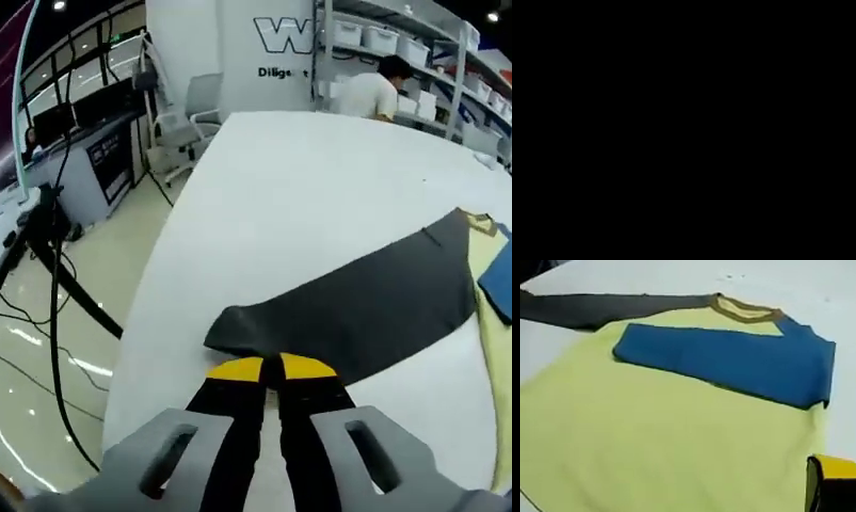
Between the spot at (544,262) and the spot at (534,466), the one more in the foreground is the spot at (534,466).
Depth comparison of the spot at (780,470) and the spot at (812,412): the farther is the spot at (812,412).
The camera sees the garment seen at (647,461) at a depth of twenty-four centimetres.
The spot at (638,441) lies at roughly twenty-six centimetres from the camera.
The distance from the camera to the spot at (667,371) comes out to thirty-three centimetres.
Seen from the camera, the spot at (771,397) lies at a depth of thirty centimetres.
As the crow flies, the spot at (534,466) to the garment seen at (647,461) is eleven centimetres.
